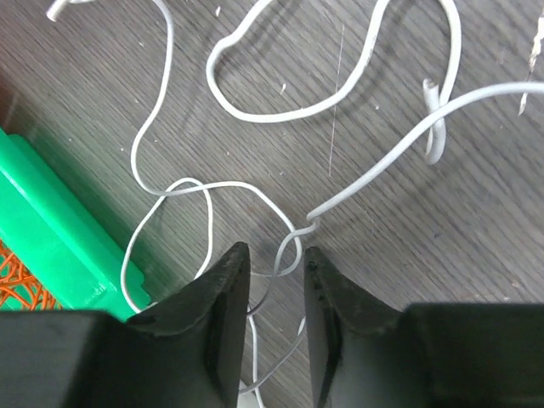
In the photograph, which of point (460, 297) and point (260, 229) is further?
point (260, 229)

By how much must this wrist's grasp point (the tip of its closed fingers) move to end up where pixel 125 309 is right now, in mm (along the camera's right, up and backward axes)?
(-65, -27, -9)

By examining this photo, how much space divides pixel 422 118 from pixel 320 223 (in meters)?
0.05

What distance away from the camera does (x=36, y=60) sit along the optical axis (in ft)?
0.56

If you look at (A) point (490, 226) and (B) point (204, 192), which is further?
(B) point (204, 192)

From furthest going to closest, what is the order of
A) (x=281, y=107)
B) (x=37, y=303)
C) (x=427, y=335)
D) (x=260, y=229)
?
(x=37, y=303)
(x=260, y=229)
(x=281, y=107)
(x=427, y=335)

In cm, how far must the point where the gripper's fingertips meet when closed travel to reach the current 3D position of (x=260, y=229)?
1.3

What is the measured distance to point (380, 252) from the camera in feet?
0.46

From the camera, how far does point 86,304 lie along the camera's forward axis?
6.17 inches

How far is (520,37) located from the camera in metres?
0.10

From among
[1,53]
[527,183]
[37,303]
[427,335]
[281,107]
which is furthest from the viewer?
[37,303]

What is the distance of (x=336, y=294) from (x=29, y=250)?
0.442 feet

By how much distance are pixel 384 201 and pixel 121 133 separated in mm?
119

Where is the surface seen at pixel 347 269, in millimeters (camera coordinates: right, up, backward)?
(31, -26, -148)

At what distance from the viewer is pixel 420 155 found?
0.12 m

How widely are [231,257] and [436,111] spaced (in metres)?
0.08

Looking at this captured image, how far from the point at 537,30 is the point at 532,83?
0.01 meters

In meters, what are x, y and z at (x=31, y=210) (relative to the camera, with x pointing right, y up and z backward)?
(-0.102, -0.003, -0.157)

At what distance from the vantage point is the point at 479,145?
4.35 inches

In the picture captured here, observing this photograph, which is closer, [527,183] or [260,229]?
[527,183]

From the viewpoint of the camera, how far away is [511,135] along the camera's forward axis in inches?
4.18

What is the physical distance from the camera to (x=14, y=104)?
0.19 meters

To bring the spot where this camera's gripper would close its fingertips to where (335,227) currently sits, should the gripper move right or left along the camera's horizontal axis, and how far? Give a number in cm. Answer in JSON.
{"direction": "right", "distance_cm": 2.3}

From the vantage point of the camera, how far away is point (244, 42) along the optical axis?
0.13 meters

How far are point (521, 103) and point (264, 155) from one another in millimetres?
85

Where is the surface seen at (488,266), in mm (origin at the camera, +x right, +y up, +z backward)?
(75, -22, -124)

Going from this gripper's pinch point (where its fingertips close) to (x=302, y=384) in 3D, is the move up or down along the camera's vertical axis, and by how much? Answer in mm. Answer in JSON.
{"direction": "down", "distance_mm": 74}
